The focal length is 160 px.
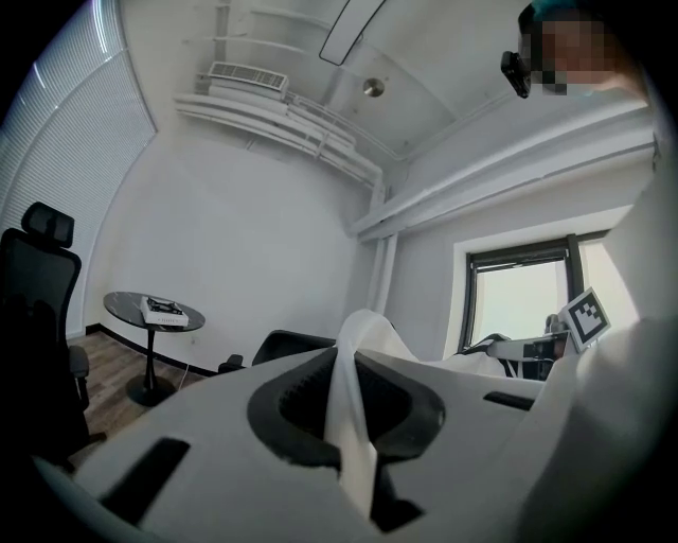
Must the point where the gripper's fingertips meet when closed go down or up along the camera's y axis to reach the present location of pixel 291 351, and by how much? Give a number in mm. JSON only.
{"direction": "down", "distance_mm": 192}

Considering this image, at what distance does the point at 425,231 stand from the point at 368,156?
1547mm

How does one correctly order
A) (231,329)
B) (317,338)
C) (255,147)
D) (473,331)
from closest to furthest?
(317,338) < (473,331) < (231,329) < (255,147)

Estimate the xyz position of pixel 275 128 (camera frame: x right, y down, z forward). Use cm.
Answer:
(-75.6, -168.6, 146.5)

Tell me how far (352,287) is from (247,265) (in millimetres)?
1296

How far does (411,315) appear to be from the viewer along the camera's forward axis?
4.787 feet

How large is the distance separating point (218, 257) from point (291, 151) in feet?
5.721

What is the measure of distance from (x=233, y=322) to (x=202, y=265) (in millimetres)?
674

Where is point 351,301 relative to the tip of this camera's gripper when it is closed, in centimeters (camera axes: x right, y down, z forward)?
(14.6, 36.2, 195.8)

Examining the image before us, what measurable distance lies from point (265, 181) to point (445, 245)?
2137 mm

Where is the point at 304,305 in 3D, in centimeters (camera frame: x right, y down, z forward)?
(-40.1, 41.3, 179.3)

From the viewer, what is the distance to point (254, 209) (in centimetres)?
164.9

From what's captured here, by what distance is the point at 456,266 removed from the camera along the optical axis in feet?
4.055

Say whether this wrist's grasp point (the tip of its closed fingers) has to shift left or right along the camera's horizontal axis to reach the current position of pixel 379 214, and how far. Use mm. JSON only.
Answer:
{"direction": "right", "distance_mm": 393}

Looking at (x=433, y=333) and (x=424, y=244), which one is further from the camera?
(x=424, y=244)

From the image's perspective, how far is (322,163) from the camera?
2123mm

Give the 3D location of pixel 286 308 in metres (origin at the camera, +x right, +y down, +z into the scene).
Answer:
(-0.587, 0.422, 1.702)

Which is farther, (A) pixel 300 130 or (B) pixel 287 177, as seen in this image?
(B) pixel 287 177

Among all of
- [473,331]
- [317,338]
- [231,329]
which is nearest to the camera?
[317,338]

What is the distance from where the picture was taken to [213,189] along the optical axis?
1447mm

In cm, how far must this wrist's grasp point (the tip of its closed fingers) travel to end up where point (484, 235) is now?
154.2

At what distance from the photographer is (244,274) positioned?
1.541 metres

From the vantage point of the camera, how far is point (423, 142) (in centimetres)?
168.7

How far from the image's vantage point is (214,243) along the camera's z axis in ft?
4.682

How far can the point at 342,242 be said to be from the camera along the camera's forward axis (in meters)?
2.110

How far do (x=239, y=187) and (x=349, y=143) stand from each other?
1419mm

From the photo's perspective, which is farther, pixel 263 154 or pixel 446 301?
pixel 263 154
